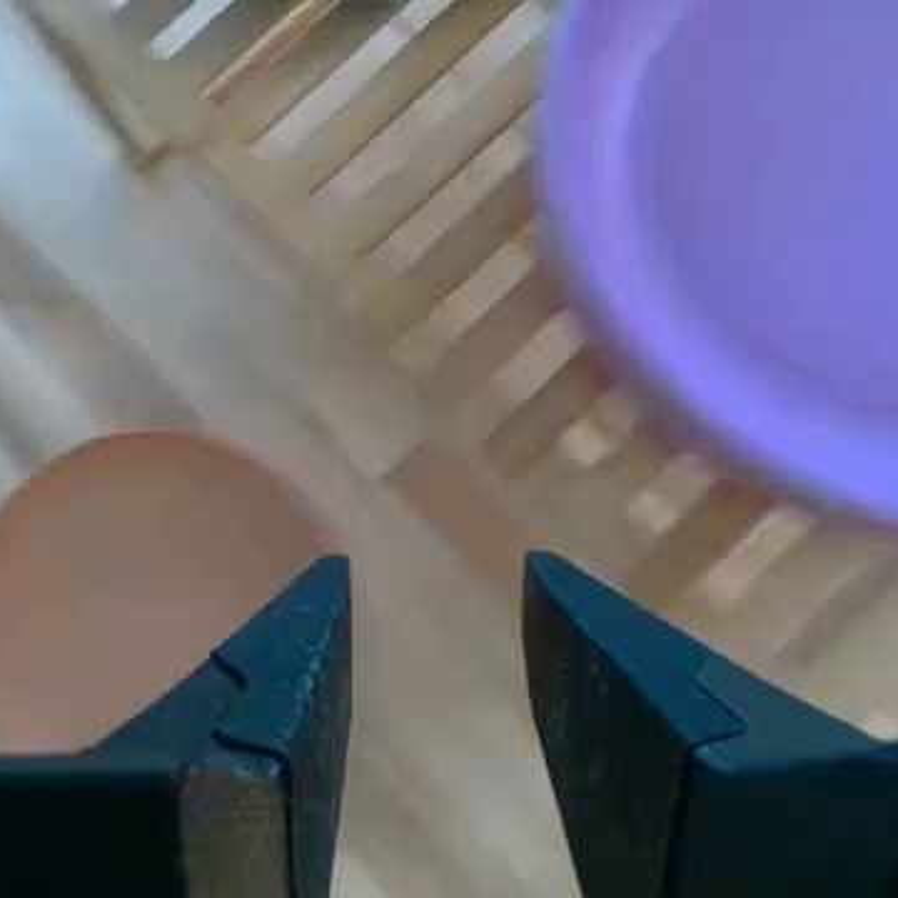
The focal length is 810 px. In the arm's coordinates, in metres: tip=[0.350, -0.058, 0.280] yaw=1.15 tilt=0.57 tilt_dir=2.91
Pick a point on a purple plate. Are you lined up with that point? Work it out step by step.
Purple plate: pixel (844, 170)
Spot straight below the gripper: (456, 611)
Error right in the picture ≈ 0.104 m
Error up in the picture ≈ 0.111 m
Picture right, in the arm's axes = (cos(yaw), sin(yaw)) = (cos(1.15), sin(1.15)) = (0.408, 0.913)
Picture up, in the arm's axes = (-sin(yaw), cos(yaw)) = (-0.913, 0.408)
Move = error right × picture right + error up × picture up = 0.104 × (0.408, 0.913) + 0.111 × (-0.913, 0.408) = (-0.059, 0.140) m
New position = tip + move = (0.350, -0.058) + (-0.059, 0.140) = (0.291, 0.082) m
Length of the move = √((-0.059)² + 0.140²) = 0.152 m
Lined up (within 0.02 m)? 0.152 ≥ 0.02, so no
